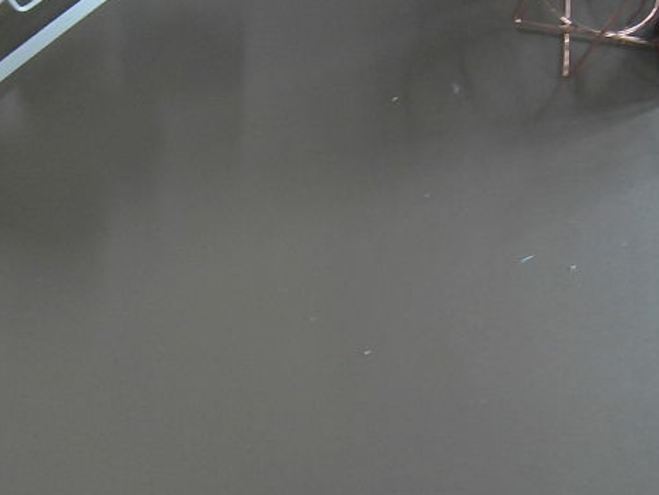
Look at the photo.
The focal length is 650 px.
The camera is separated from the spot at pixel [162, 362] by 0.414 metres.
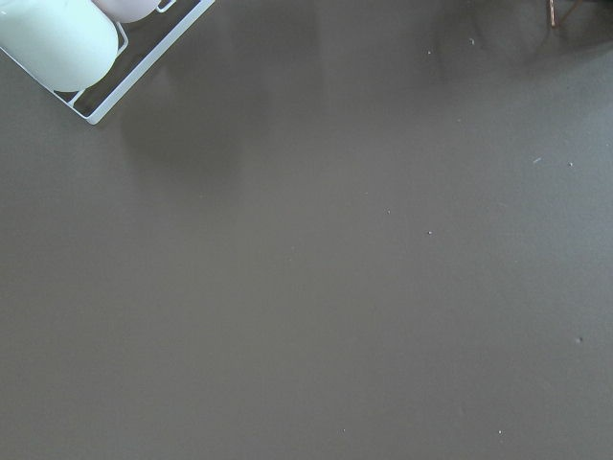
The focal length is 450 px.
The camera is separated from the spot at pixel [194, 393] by 0.385 metres.
